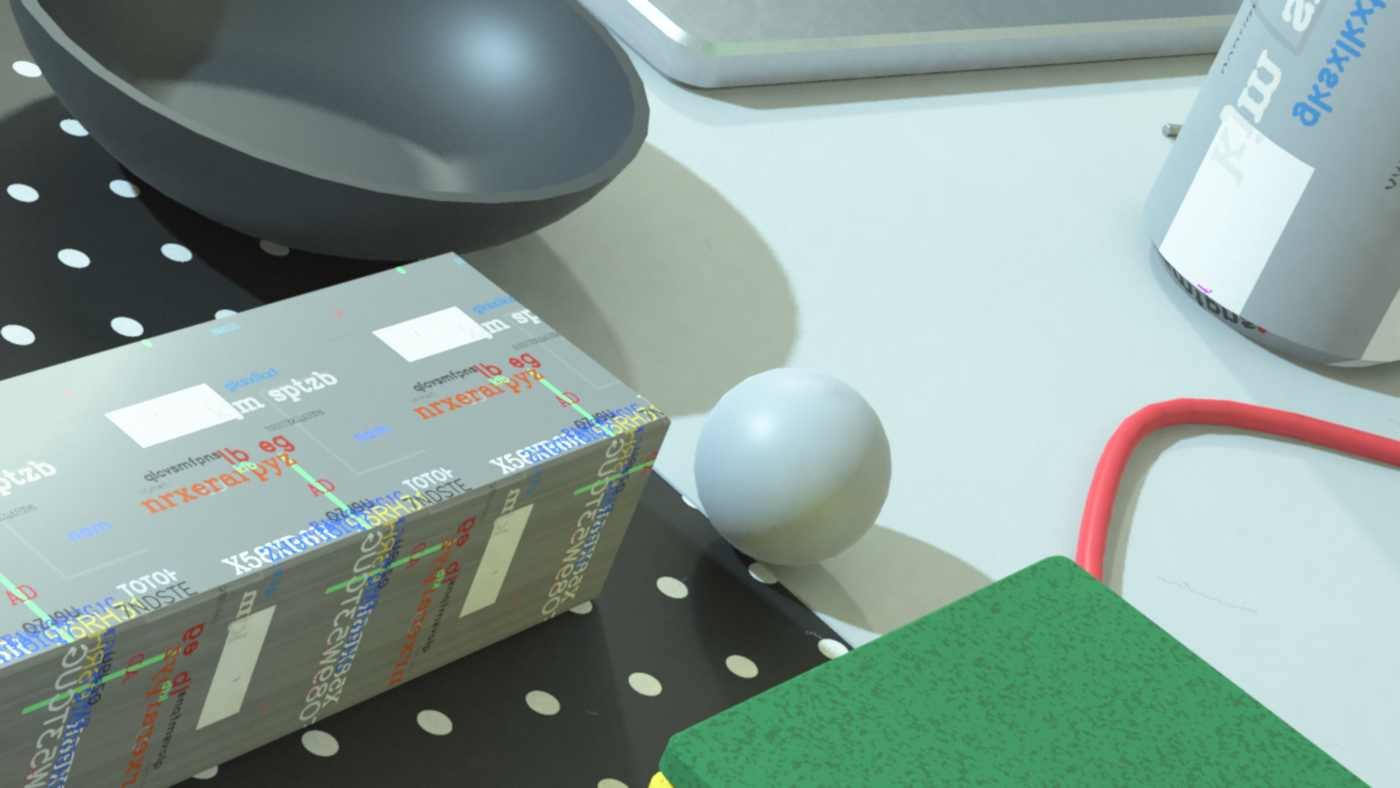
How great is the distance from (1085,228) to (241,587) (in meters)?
0.317

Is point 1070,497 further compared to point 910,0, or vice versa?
point 910,0

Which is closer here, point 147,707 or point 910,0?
point 147,707

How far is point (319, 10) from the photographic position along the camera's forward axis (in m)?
0.610

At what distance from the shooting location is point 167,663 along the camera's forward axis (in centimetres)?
40.4

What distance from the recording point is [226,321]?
0.458 m

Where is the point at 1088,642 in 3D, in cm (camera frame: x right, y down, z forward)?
(5.9, 3.8, 46.7)

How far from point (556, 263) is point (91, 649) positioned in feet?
0.692

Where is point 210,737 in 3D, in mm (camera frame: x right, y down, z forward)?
(-68, 47, 424)

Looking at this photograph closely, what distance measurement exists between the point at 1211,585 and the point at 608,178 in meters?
0.135

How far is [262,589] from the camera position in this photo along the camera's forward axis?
1.350 ft

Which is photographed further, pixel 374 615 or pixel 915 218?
pixel 915 218

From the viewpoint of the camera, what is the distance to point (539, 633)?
1.590 feet

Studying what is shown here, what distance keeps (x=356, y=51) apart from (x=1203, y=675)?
0.230 meters

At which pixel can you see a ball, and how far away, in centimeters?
(792,466), 50.2 centimeters

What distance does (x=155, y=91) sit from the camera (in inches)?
22.70

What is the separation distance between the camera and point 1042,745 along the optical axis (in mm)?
439

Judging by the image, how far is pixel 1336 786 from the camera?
45.7 centimetres
